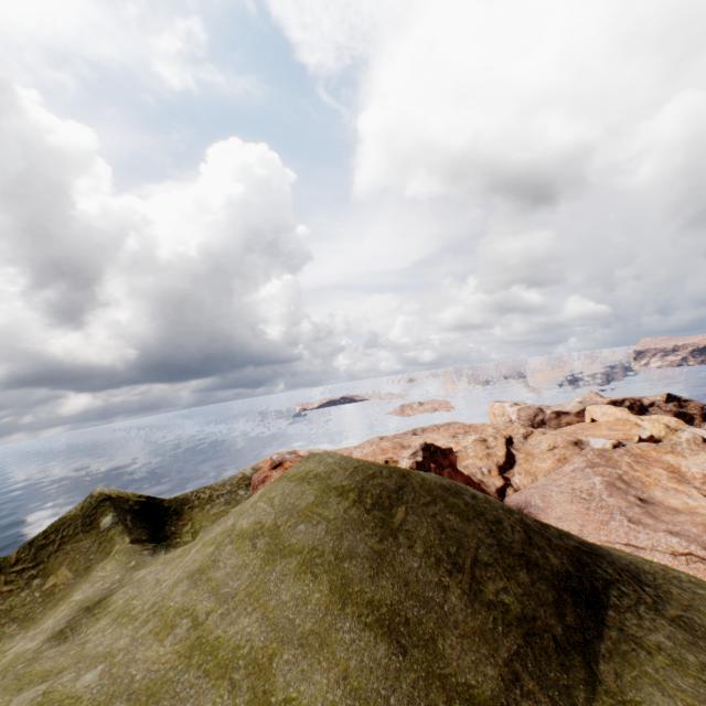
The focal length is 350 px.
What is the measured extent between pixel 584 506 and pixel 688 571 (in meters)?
11.4

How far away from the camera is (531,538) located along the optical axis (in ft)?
47.9

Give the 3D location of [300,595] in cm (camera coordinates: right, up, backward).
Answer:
(-156, -721, -1051)

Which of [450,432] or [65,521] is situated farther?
[450,432]

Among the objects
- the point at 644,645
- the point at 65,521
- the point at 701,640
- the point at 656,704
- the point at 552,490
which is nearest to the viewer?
the point at 656,704

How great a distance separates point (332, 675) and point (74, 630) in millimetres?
12560

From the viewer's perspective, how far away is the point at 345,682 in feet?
27.1

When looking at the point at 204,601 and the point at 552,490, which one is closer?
the point at 204,601

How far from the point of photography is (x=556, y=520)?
32812mm

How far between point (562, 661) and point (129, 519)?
27.7m

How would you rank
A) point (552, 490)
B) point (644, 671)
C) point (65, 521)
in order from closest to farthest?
point (644, 671) → point (65, 521) → point (552, 490)

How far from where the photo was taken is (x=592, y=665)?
32.3 feet

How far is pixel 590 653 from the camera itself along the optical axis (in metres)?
10.2

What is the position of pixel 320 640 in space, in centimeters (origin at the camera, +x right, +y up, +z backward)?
(-85, -749, -920)

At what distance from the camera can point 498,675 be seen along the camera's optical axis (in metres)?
8.81

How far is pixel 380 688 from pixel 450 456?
30.3m

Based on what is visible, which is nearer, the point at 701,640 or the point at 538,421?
the point at 701,640

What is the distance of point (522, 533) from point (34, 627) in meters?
24.7

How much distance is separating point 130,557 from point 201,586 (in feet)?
44.0

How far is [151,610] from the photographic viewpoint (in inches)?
477

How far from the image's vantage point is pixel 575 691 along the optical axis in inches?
354

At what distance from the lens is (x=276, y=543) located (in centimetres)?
1251

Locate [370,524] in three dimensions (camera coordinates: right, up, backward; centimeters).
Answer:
(62, -618, -1272)
